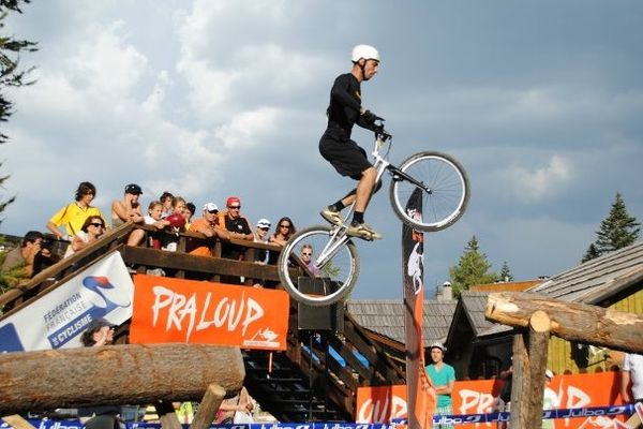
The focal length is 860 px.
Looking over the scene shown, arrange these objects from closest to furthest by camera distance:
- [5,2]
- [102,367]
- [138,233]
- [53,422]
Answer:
1. [102,367]
2. [53,422]
3. [138,233]
4. [5,2]

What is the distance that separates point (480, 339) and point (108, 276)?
42.2 feet

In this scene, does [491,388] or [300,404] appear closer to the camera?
[491,388]

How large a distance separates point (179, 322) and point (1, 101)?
6.48 meters

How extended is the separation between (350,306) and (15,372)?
27.7 meters

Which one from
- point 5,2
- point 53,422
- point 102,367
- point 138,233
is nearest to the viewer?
point 102,367

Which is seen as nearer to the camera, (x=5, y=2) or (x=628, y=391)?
(x=628, y=391)

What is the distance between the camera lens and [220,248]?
38.8 ft

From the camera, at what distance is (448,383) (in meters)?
11.5

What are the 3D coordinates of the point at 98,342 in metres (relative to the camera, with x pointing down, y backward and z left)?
(1.09, -7.37, 1.91)

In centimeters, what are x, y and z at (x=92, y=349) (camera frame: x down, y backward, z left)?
(94, -605, 160)

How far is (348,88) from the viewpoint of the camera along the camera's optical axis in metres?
9.01

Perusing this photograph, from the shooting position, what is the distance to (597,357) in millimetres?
17703

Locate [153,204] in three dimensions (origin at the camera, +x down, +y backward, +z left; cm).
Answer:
(-14, -1169, 227)

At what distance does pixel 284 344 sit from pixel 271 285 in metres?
0.93

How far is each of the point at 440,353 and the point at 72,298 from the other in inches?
191

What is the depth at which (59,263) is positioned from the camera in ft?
33.9

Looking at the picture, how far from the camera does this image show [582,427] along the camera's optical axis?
10742 millimetres

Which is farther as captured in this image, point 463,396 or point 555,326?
point 463,396

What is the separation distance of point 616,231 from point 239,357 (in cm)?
7333

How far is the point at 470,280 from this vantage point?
77.9 m

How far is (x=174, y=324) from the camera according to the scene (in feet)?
36.2

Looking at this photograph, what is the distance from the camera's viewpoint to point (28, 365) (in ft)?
18.7
